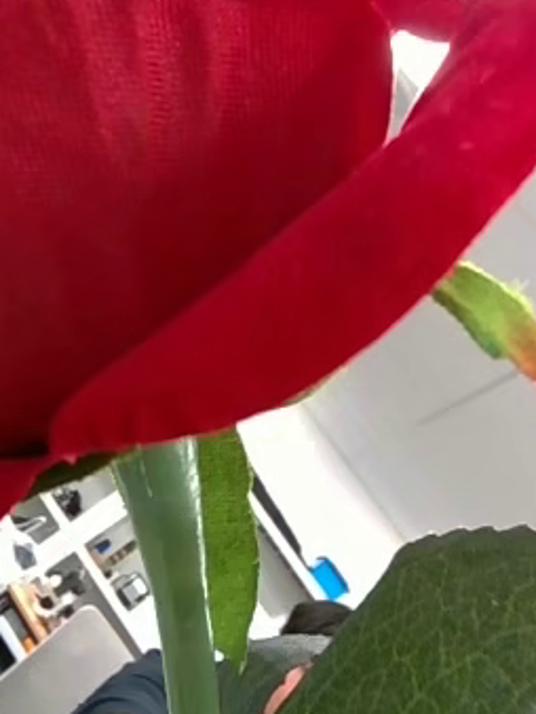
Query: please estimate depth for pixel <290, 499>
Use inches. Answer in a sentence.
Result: Pixel <290, 499> sits 217.6 inches from the camera.
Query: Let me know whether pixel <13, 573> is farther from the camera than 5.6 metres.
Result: no
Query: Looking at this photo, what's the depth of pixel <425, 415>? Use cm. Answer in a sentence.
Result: The camera is separated from pixel <425, 415> by 434.2 centimetres.
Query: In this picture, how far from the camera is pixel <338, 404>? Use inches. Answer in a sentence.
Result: The camera is separated from pixel <338, 404> by 205.1 inches.
